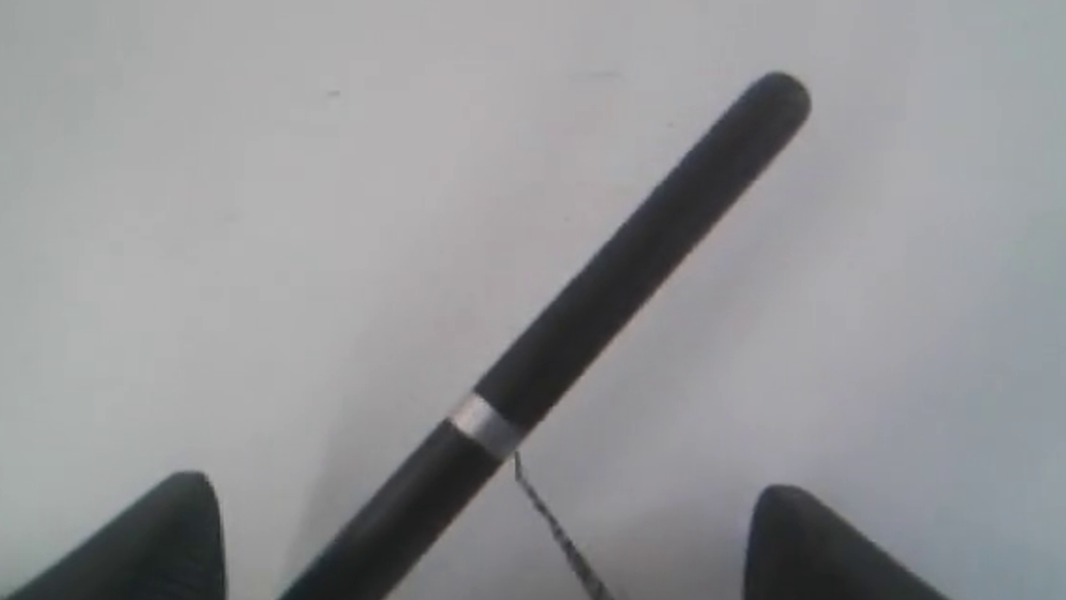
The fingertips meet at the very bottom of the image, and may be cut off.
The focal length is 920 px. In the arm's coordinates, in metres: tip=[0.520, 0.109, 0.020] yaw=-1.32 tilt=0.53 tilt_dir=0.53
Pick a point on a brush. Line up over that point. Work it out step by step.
Brush: pixel (506, 403)
Going straight down, the gripper lands at: (502, 577)
Gap right in the image ≈ 0.005 m
Gap up in the image ≈ 0.023 m
Image right, in the arm's axes = (cos(yaw), sin(yaw)) = (cos(-1.32), sin(-1.32)) = (0.248, -0.969)
Image up, in the arm's axes = (-sin(yaw), cos(yaw)) = (0.969, 0.248)
Move = gap right * image right + gap up * image up = 0.005 * (0.248, -0.969) + 0.023 * (0.969, 0.248) = (0.024, 0.001) m
Target = tip + move = (0.520, 0.109) + (0.024, 0.001) = (0.544, 0.110) m
Length of the move = sqrt(0.024^2 + 0.001^2) = 0.024 m
Lined up to begin with (within 0.02 m)? 0.024 >= 0.02, so no
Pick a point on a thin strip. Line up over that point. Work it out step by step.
Thin strip: pixel (578, 570)
Going straight down, the gripper lands at: (502, 577)
Gap right in the image ≈ 0.012 m
Gap up in the image ≈ 0.001 m
Image right, in the arm's axes = (cos(yaw), sin(yaw)) = (cos(-1.32), sin(-1.32)) = (0.248, -0.969)
Image up, in the arm's axes = (-sin(yaw), cos(yaw)) = (0.969, 0.248)
Move = gap right * image right + gap up * image up = 0.012 * (0.248, -0.969) + 0.001 * (0.969, 0.248) = (0.004, -0.011) m
Target = tip + move = (0.520, 0.109) + (0.004, -0.011) = (0.524, 0.098) m
Length of the move = sqrt(0.004^2 + (-0.011)^2) = 0.012 m
Lined up to begin with (within 0.02 m)? 0.012 < 0.02, so yes
